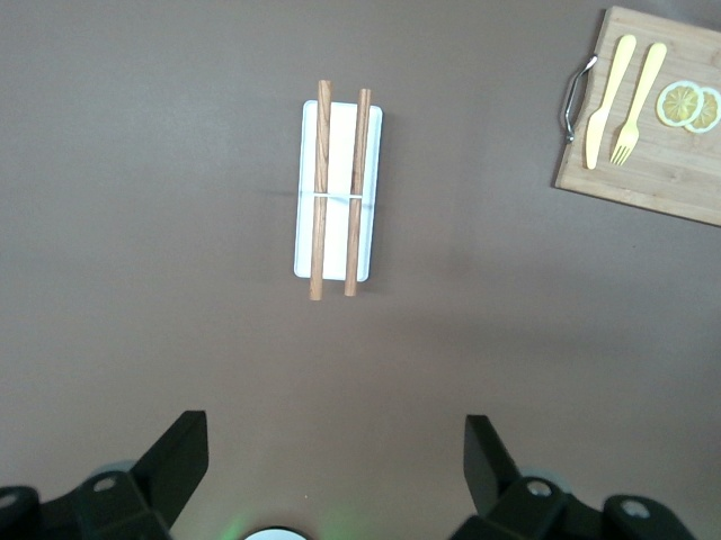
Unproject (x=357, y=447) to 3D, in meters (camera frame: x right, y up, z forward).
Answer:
(-0.010, -0.272, 0.686)

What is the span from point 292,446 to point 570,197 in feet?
1.839

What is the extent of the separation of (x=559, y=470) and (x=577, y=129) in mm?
532

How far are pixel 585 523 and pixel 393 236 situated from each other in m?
0.536

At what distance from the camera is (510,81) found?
59.1 centimetres

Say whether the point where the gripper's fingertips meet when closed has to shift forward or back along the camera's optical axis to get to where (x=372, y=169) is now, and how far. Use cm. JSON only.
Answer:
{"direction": "forward", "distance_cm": 43.7}

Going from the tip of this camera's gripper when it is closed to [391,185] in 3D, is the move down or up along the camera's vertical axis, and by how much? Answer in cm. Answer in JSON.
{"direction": "up", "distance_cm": 18.8}

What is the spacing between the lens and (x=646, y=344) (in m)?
0.671

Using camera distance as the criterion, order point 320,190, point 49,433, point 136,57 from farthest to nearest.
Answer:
point 49,433, point 136,57, point 320,190

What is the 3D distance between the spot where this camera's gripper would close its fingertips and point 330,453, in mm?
568

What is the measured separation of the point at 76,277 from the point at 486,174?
60.0cm

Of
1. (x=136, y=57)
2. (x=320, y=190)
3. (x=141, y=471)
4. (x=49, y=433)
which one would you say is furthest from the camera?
(x=49, y=433)

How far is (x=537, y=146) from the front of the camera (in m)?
0.608

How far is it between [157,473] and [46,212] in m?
0.633

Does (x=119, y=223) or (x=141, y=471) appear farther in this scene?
(x=119, y=223)

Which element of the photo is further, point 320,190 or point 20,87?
point 20,87

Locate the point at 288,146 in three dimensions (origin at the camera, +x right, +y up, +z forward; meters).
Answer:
(-0.103, 0.175, 0.597)

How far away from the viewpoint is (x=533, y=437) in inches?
27.28

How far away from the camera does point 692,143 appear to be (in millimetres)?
600

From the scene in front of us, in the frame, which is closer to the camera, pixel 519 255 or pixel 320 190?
pixel 320 190

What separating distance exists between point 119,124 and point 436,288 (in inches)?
19.36

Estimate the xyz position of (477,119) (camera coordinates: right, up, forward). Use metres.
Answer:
(0.156, 0.214, 0.599)

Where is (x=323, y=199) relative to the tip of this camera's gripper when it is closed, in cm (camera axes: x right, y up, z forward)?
(-3.4, 14.5, 31.9)

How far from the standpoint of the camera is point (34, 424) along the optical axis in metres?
0.658

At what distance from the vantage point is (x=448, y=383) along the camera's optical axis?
0.670 meters

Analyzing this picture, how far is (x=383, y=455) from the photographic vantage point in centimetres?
69.0

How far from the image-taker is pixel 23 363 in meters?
0.639
